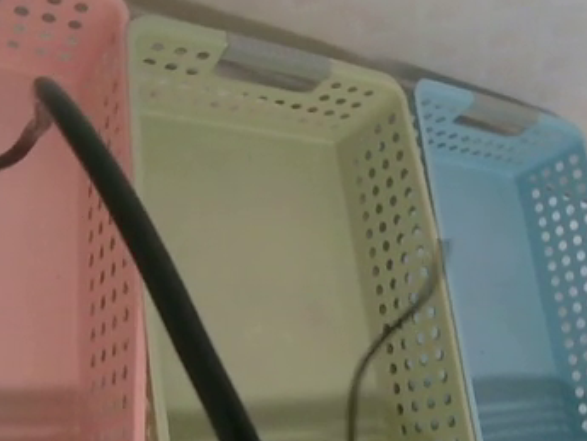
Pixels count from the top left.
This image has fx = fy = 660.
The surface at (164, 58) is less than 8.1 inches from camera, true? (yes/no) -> no
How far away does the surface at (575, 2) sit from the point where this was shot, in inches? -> 19.2 inches
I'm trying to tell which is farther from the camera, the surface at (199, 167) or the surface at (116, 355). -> the surface at (199, 167)
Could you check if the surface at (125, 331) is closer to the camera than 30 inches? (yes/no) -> yes
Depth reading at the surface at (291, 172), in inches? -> 20.4 inches
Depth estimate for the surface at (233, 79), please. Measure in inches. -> 17.9 inches
